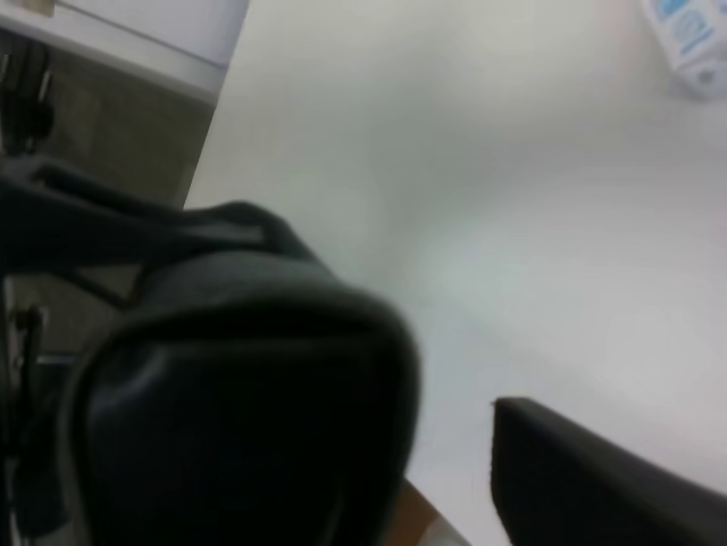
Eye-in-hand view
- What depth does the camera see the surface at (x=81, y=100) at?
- 334.6cm
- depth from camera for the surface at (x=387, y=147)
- 57.3cm
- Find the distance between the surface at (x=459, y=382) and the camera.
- 47.2cm
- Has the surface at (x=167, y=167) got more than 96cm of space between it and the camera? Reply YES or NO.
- YES
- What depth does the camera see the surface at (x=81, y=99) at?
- 334.9cm
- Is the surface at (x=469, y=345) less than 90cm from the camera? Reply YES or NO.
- YES
